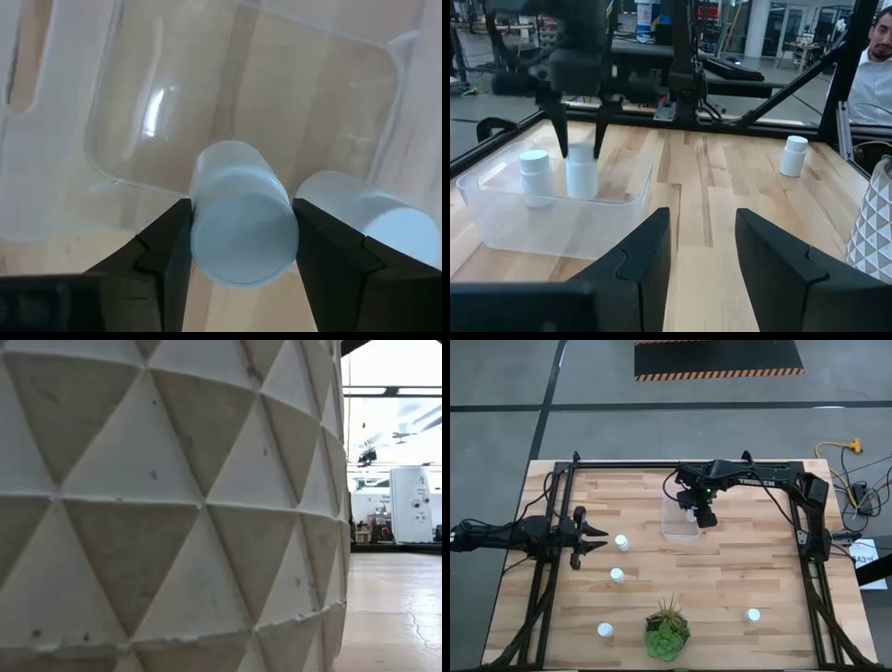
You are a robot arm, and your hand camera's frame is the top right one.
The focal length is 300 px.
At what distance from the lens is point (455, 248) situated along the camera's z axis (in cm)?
34.3

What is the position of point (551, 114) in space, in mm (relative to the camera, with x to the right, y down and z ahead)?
(-141, -60, 355)

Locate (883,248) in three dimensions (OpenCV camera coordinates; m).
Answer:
(0.216, 0.084, 0.294)

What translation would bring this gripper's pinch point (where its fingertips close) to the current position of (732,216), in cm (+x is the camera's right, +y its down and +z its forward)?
(7.8, 5.3, 32.4)

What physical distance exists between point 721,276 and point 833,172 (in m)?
0.379

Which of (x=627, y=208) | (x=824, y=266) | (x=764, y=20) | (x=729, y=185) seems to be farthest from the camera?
(x=764, y=20)

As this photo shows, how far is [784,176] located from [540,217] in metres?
0.424

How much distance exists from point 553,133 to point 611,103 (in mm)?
317

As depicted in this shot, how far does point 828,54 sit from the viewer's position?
2.162ft

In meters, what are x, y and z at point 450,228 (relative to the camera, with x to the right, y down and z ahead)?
(-0.274, 0.077, 0.371)

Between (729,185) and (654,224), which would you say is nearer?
(654,224)

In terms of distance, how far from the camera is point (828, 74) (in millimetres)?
726

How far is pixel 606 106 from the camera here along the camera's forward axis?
38.5cm

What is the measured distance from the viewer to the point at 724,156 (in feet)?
1.986

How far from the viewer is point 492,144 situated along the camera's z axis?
0.555 meters

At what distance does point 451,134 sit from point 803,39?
12.474 ft

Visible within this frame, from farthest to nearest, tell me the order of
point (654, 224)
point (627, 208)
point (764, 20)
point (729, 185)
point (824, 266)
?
1. point (764, 20)
2. point (729, 185)
3. point (627, 208)
4. point (654, 224)
5. point (824, 266)

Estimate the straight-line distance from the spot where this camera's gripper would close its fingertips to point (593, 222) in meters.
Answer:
0.227

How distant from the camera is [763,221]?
0.092 meters

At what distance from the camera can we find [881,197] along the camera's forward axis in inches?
11.77

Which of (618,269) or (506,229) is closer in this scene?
(618,269)

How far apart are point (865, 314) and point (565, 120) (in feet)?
1.214

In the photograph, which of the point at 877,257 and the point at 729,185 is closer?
the point at 877,257

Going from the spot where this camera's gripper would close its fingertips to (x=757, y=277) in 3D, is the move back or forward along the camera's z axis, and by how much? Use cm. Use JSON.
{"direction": "back", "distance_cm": 2.5}

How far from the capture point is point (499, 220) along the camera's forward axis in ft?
1.057

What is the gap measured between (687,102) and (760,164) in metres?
0.237

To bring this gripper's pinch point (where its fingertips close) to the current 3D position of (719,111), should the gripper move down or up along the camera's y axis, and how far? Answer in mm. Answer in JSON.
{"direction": "up", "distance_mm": 161}
